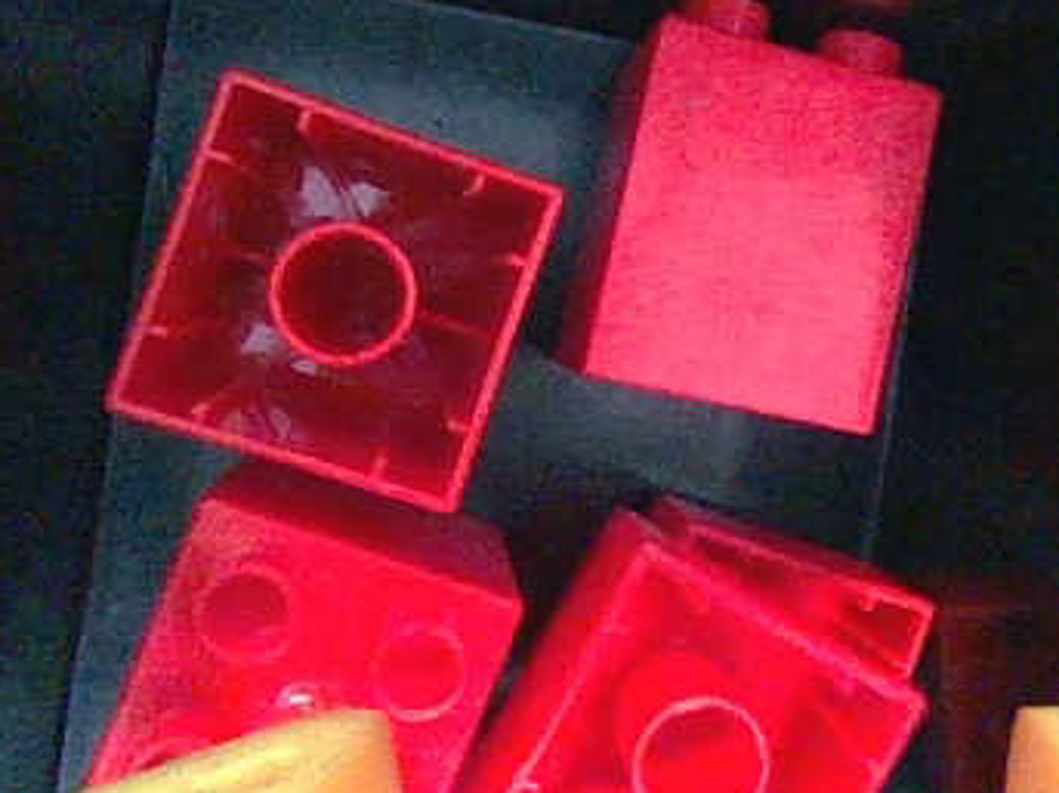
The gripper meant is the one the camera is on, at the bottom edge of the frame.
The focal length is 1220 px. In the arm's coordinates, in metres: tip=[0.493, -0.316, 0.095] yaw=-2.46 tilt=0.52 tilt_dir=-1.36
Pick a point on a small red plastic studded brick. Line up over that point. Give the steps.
Small red plastic studded brick: at (686, 754)
Going straight down, the gripper lands at: (637, 688)
Offset right in the image ≈ 0.004 m
Offset up in the image ≈ -0.006 m
Image right, in the arm's axes = (cos(yaw), sin(yaw)) = (cos(-2.46), sin(-2.46)) = (-0.777, -0.630)
Image up, in the arm's axes = (-sin(yaw), cos(yaw)) = (0.630, -0.777)
Move = offset right × image right + offset up × image up = 0.004 × (-0.777, -0.630) + (-0.006) × (0.630, -0.777) = (-0.007, 0.002) m
New position = tip + move = (0.493, -0.316) + (-0.007, 0.002) = (0.486, -0.314) m
Length of the move = √((-0.007)² + 0.002²) = 0.007 m
Lined up before moving (within 0.02 m)? 0.007 < 0.02, so yes
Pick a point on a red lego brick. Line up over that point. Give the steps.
Red lego brick: at (350, 260)
Going straight down, the gripper lands at: (637, 688)
Offset right in the image ≈ -0.026 m
Offset up in the image ≈ 0.042 m
Image right, in the arm's axes = (cos(yaw), sin(yaw)) = (cos(-2.46), sin(-2.46)) = (-0.777, -0.630)
Image up, in the arm's axes = (-sin(yaw), cos(yaw)) = (0.630, -0.777)
Move = offset right × image right + offset up × image up = -0.026 × (-0.777, -0.630) + 0.042 × (0.630, -0.777) = (0.047, -0.016) m
New position = tip + move = (0.493, -0.316) + (0.047, -0.016) = (0.540, -0.332) m
Length of the move = √(0.047² + (-0.016)²) = 0.050 m
Lined up before moving (within 0.02 m)? 0.050 ≥ 0.02, so no
